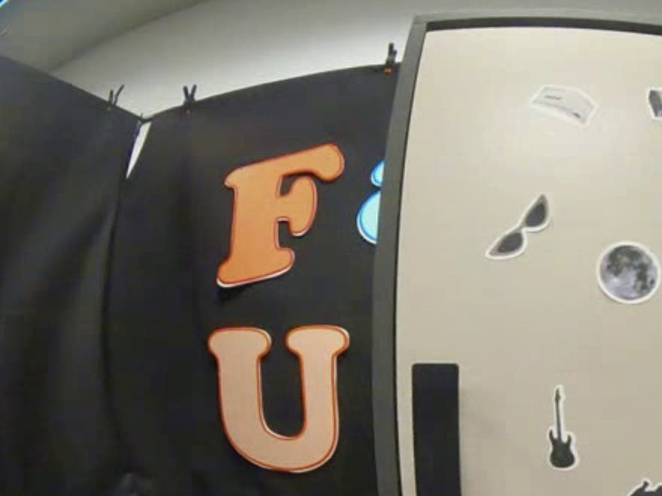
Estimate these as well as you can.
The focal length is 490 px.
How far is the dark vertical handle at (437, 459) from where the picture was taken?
273 millimetres

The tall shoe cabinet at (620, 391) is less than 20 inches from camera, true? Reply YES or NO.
YES

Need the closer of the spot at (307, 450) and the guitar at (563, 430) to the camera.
the guitar at (563, 430)

